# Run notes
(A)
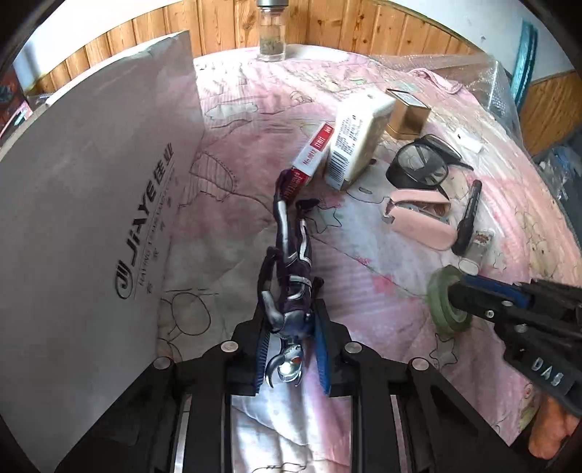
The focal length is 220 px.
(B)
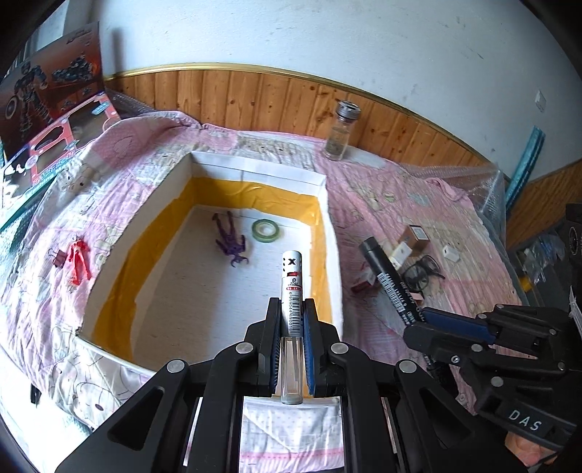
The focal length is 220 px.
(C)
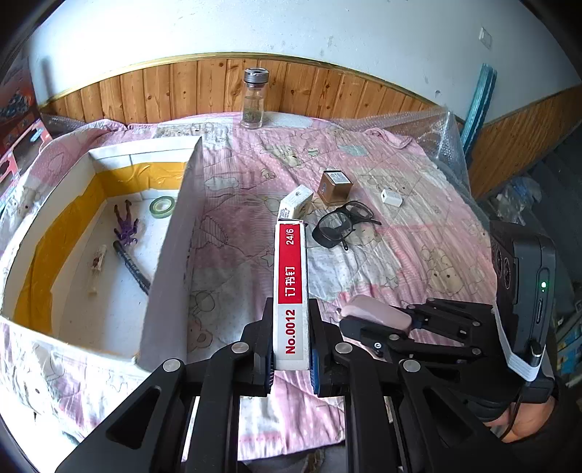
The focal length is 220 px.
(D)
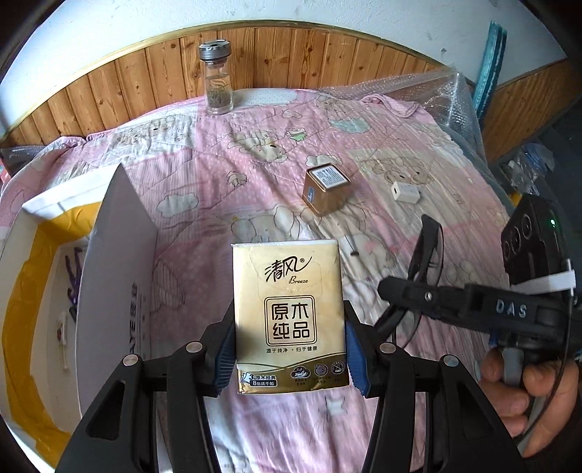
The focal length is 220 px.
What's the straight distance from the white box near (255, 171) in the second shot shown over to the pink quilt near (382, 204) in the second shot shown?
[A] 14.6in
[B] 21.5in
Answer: A
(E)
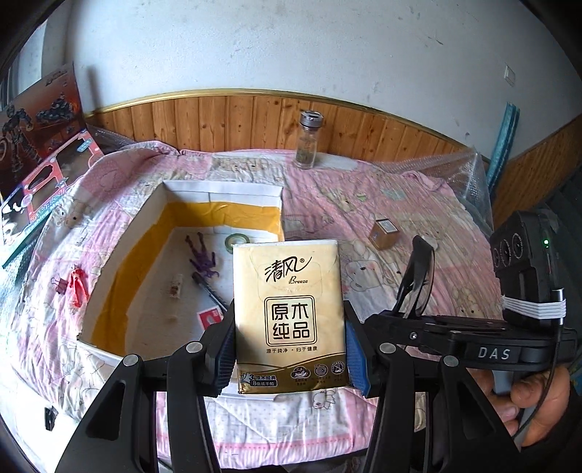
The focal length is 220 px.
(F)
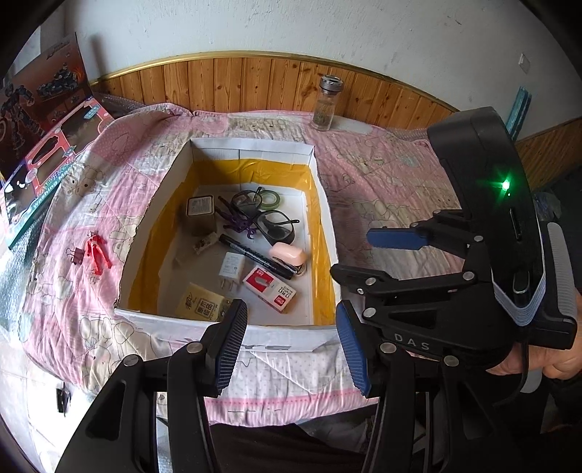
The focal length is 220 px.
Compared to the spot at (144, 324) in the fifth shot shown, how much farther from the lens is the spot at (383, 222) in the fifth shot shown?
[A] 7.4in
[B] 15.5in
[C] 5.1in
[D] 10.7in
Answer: A
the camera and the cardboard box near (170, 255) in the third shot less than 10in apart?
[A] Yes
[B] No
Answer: A
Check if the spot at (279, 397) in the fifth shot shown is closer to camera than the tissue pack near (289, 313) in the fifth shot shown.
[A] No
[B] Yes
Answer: A
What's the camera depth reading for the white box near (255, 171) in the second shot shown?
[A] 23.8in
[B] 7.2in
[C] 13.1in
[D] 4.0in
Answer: C
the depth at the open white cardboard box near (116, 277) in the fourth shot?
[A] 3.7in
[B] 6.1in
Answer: B
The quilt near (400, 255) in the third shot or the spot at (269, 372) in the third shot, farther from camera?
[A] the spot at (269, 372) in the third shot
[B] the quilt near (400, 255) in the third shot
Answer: B
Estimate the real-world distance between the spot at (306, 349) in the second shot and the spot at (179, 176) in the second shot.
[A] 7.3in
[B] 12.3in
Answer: B
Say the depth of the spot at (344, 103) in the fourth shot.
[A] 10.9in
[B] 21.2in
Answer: B
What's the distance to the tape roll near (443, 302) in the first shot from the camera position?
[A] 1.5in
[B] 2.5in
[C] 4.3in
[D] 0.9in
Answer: C
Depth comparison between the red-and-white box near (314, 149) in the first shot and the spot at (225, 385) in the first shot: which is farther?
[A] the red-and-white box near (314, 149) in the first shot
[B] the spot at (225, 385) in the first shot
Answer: A
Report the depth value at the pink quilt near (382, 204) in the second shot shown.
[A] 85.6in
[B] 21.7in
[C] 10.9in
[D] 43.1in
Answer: B
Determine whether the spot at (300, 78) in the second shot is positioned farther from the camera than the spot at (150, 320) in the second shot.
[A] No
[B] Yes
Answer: B
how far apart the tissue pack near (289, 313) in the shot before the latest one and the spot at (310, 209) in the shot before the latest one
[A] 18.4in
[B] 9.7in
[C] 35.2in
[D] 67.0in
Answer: A
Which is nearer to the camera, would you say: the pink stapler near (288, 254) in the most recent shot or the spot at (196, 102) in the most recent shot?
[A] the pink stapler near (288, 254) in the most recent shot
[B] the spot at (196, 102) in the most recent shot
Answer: A
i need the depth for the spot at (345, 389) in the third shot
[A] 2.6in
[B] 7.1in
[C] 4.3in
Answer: A
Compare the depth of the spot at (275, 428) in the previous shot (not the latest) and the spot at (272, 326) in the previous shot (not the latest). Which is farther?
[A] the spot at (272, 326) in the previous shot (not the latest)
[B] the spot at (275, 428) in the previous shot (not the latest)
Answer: B
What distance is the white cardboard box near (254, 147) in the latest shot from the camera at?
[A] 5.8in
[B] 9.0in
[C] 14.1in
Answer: C
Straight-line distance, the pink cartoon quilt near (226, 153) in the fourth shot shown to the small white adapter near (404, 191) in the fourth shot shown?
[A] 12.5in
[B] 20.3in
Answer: A
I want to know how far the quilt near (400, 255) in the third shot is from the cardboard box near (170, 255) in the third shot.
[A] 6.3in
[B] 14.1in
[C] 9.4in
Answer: B
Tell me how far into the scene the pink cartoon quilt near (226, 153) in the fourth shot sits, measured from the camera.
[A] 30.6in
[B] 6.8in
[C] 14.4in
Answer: C
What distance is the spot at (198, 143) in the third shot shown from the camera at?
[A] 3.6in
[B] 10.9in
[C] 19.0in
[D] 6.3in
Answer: B
